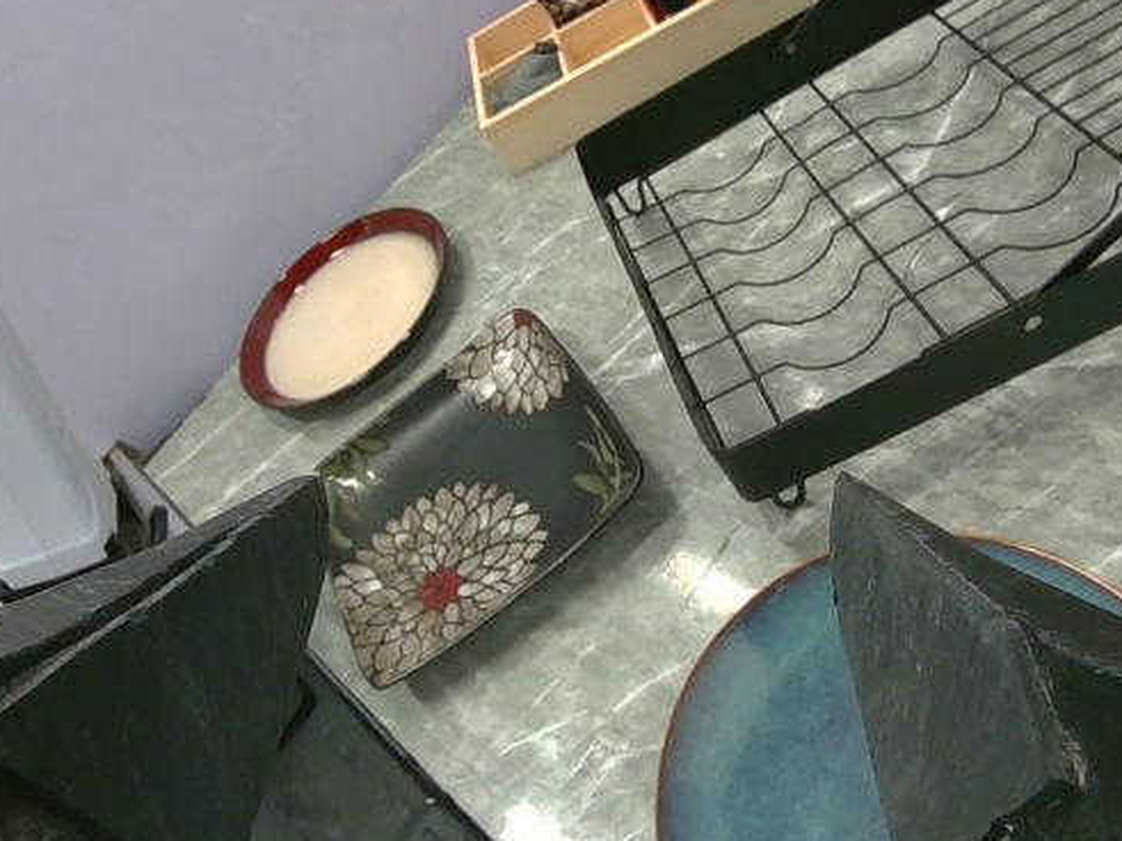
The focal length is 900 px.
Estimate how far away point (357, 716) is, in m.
0.504
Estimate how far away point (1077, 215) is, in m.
0.474
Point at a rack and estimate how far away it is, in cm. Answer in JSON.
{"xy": [1072, 131], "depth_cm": 50.8}
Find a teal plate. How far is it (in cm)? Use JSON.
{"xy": [773, 828], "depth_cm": 36.2}
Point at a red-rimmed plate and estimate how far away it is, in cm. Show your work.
Pixel: (401, 220)
Opposite edges: (256, 400), (436, 220)
Apparent size = √((436 - 256)² + (400 - 220)²) = 255 px
True size ≈ 20.0 cm
Depth = focal length · true size / apparent size = 900 · 20.0 / 255 = 70.6 cm
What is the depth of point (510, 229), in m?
0.705
